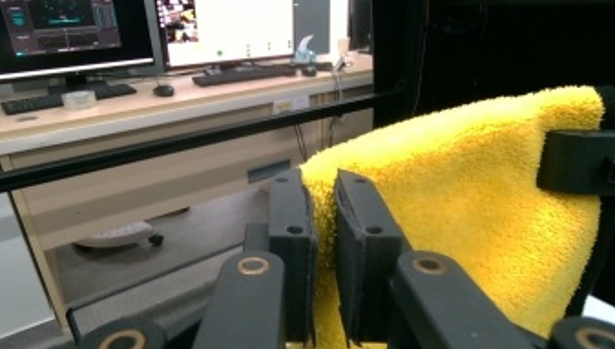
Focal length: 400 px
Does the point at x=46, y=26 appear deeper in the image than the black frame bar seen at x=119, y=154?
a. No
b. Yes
b
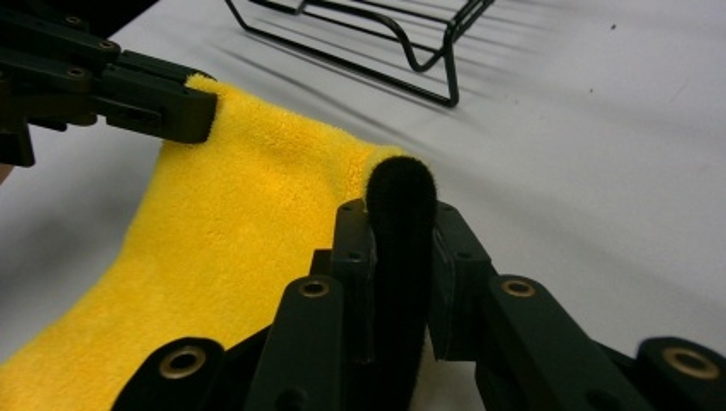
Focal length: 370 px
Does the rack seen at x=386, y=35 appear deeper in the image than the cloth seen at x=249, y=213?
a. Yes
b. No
a
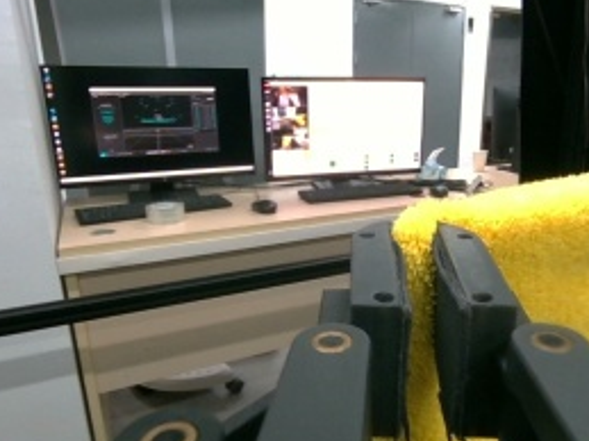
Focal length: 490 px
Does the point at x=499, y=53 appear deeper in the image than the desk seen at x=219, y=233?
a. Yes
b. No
a
